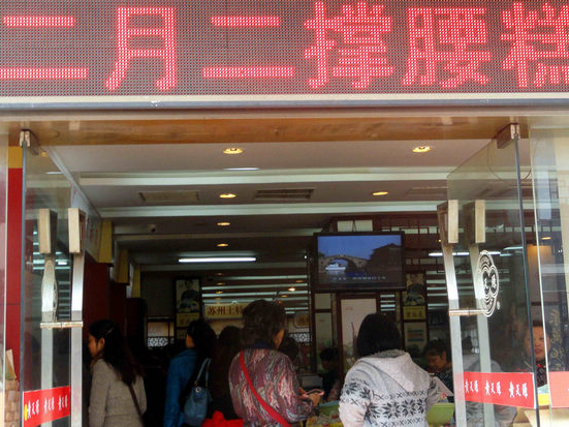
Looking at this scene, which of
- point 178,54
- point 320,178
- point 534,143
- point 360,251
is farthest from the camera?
point 360,251

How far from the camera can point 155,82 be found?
7.65ft

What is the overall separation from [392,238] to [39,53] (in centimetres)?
569

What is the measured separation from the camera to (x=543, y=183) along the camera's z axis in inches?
109

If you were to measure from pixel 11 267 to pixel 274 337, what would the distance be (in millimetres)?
1423

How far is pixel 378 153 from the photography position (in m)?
5.55

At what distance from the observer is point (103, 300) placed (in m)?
7.63

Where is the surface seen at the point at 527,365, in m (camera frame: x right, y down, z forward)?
(0.85, 0.53, 2.68)

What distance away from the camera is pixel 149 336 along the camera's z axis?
13.0 metres

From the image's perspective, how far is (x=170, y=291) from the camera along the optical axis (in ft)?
43.2

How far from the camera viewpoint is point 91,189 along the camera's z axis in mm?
6337

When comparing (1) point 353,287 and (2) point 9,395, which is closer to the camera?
(2) point 9,395

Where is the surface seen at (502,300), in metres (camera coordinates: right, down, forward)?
(0.82, 0.33, 2.87)

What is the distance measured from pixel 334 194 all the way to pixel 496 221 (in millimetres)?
4178

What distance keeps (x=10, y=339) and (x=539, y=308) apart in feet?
7.33

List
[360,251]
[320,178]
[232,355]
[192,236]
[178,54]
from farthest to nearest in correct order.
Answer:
1. [192,236]
2. [360,251]
3. [320,178]
4. [232,355]
5. [178,54]

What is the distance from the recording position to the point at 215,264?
39.2ft

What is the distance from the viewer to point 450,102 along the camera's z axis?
7.85ft

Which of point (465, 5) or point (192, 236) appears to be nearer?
point (465, 5)

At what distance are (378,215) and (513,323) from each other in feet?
17.2

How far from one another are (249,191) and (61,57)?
14.6ft

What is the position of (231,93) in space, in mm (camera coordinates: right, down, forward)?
(-162, -369, 2365)

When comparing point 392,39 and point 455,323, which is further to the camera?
point 455,323
